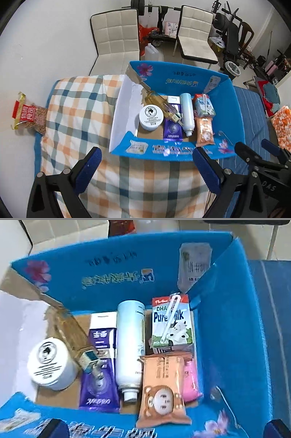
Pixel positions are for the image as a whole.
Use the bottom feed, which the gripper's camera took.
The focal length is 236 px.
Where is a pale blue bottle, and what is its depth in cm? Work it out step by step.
Location: (130, 347)
Endpoints: (129, 403), (131, 300)
Size in pixels = sqrt((131 - 129)**2 + (403 - 300)**2) = 103 px
True size ~ 15.3 cm
Distance from the camera = focal length * true size / size in pixels = 236 * 15.3 / 103 = 35.1 cm
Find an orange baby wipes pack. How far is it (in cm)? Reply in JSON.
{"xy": [163, 391], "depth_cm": 28.1}
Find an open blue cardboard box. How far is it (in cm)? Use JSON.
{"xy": [243, 339], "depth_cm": 24.6}
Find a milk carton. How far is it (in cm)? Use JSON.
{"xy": [172, 326], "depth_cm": 31.1}
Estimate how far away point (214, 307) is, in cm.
31.5
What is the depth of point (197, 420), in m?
0.280
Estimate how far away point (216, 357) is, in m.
0.298
